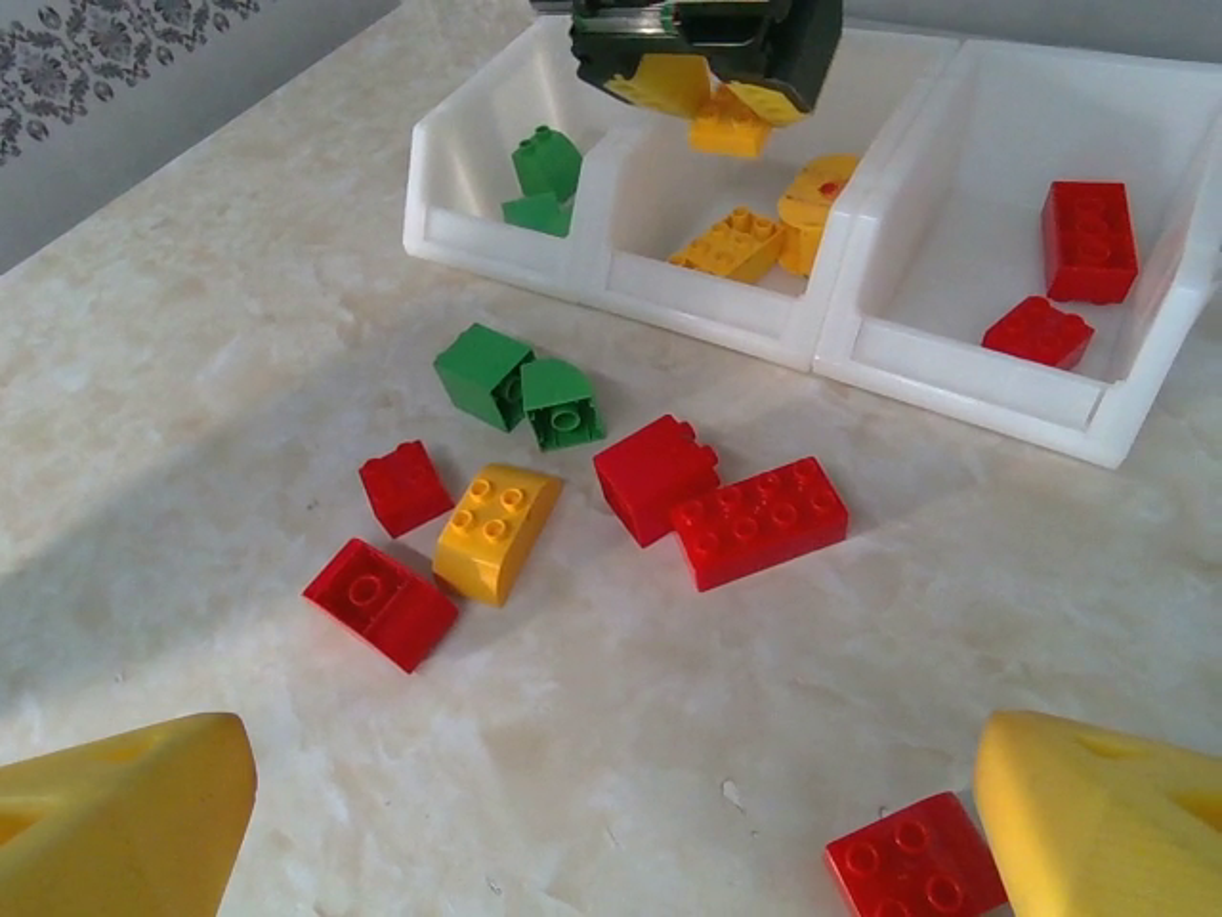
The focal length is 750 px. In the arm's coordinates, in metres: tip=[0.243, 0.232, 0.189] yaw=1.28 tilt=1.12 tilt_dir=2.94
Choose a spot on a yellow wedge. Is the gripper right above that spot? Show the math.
Yellow wedge: at (497, 532)
Going straight down, the gripper lands: below the picture
Error right in the picture: about -0.075 m
Error up in the picture: about 0.140 m
Picture right, in the arm's axes = (cos(yaw), sin(yaw)) = (cos(1.28), sin(1.28)) = (0.287, 0.958)
Picture up, in the arm's axes = (-sin(yaw), cos(yaw)) = (-0.958, 0.287)
Move = error right * picture right + error up * picture up = -0.075 * (0.287, 0.958) + 0.140 * (-0.958, 0.287) = (-0.156, -0.032) m
Goal = tip + move = (0.243, 0.232) + (-0.156, -0.032) = (0.087, 0.200) m
Distance to move = sqrt((-0.156)^2 + (-0.032)^2) = 0.159 m
Lined up (within 0.02 m)? 0.159 >= 0.02, so no
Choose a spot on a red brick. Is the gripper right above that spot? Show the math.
Red brick: at (917, 862)
Going straight down, the gripper lands: below the picture
Error right in the picture: about 0.060 m
Error up in the picture: about 0.013 m
Picture right, in the arm's axes = (cos(yaw), sin(yaw)) = (cos(1.28), sin(1.28)) = (0.287, 0.958)
Picture up, in the arm's axes = (-sin(yaw), cos(yaw)) = (-0.958, 0.287)
Move = error right * picture right + error up * picture up = 0.060 * (0.287, 0.958) + 0.013 * (-0.958, 0.287) = (0.005, 0.061) m
Goal = tip + move = (0.243, 0.232) + (0.005, 0.061) = (0.248, 0.293) m
Distance to move = sqrt(0.005^2 + 0.061^2) = 0.061 m
Lined up (within 0.02 m)? 0.061 >= 0.02, so no
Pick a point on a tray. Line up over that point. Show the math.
Tray: at (707, 314)
Going straight down, the gripper lands: below the picture
Error right in the picture: about 0.020 m
Error up in the picture: about 0.233 m
Picture right, in the arm's axes = (cos(yaw), sin(yaw)) = (cos(1.28), sin(1.28)) = (0.287, 0.958)
Picture up, in the arm's axes = (-sin(yaw), cos(yaw)) = (-0.958, 0.287)
Move = error right * picture right + error up * picture up = 0.020 * (0.287, 0.958) + 0.233 * (-0.958, 0.287) = (-0.217, 0.086) m
Goal = tip + move = (0.243, 0.232) + (-0.217, 0.086) = (0.026, 0.318) m
Distance to move = sqrt((-0.217)^2 + 0.086^2) = 0.233 m
Already lined up (within 0.02 m)? 0.233 >= 0.02, so no
